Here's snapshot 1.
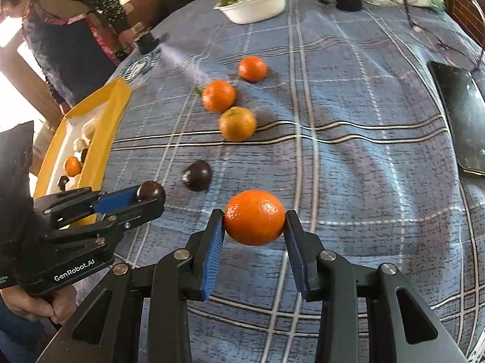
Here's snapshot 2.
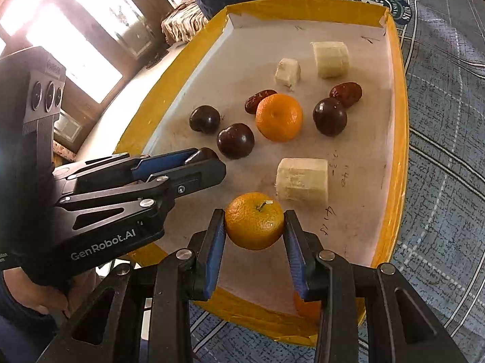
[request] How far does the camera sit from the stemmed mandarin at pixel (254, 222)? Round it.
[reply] About 10cm
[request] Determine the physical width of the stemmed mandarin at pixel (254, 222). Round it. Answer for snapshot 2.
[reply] About 3cm
